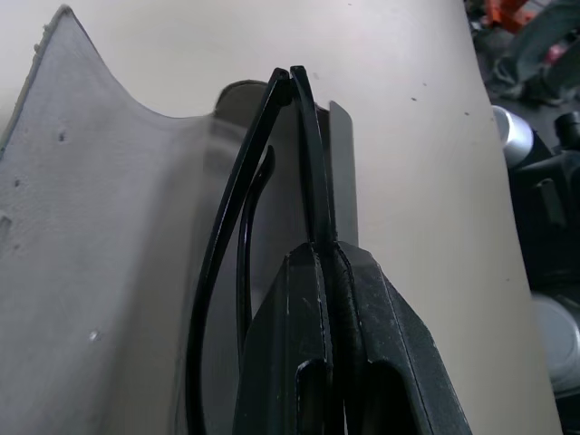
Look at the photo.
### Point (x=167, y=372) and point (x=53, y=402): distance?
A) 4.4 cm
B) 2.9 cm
B

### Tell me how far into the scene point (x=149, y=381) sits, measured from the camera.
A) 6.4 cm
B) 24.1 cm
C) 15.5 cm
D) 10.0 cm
D

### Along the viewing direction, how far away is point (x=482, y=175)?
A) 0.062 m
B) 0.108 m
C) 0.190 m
C

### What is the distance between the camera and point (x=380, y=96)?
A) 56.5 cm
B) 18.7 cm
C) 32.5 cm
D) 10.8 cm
B

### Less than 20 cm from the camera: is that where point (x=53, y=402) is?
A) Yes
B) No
A

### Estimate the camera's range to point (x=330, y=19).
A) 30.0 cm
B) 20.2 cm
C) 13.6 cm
B

